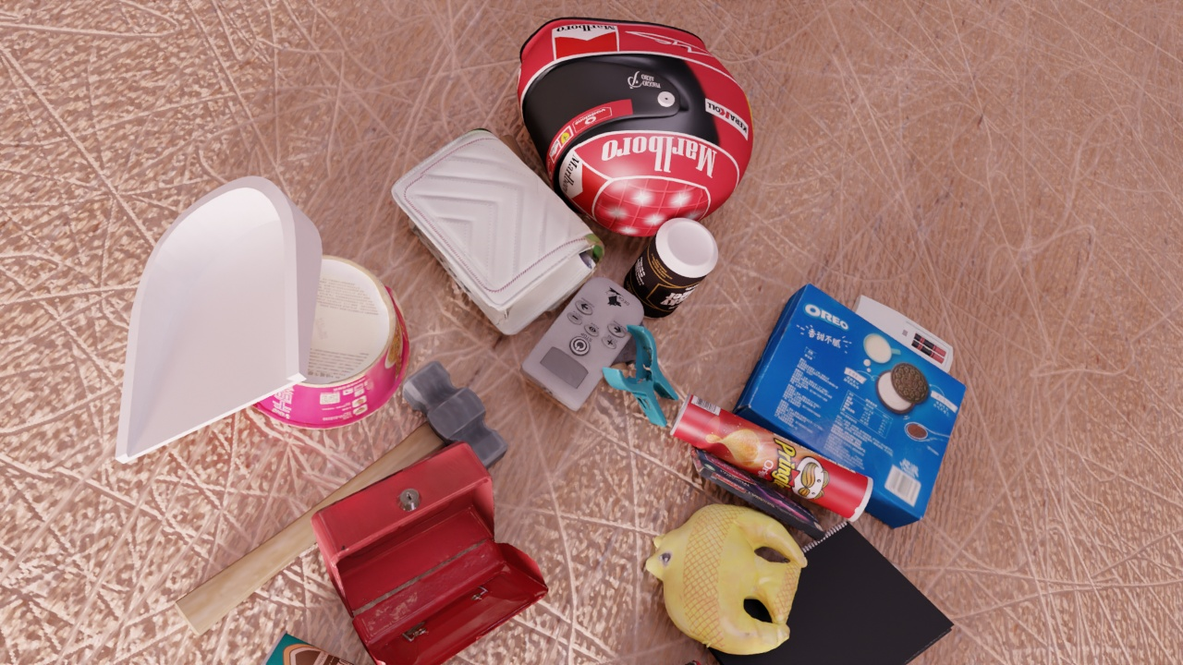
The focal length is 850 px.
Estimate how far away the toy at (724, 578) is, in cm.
85.3
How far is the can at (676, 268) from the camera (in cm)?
95.0
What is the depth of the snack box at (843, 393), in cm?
99.7
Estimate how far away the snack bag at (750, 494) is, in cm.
91.1
